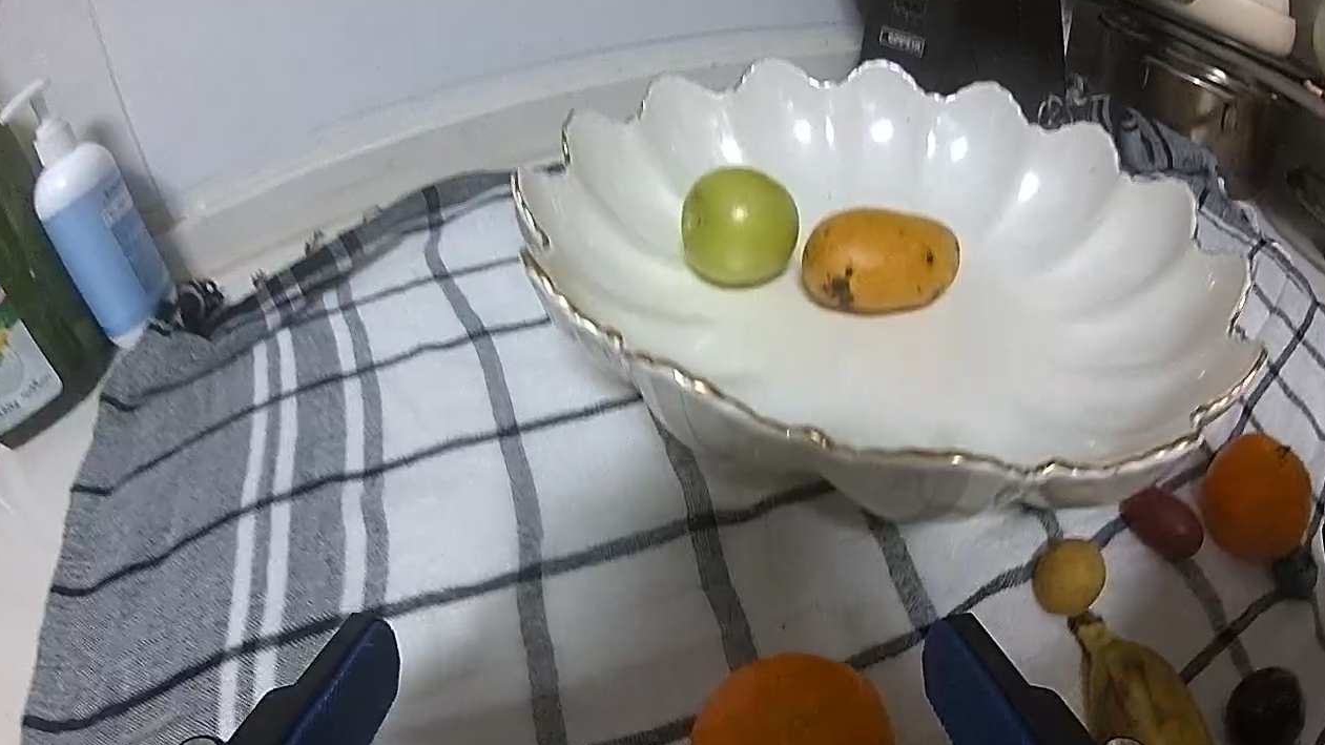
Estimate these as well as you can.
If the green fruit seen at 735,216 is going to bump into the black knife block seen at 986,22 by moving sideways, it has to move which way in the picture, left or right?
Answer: right
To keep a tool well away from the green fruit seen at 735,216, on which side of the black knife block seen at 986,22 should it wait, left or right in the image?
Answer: right
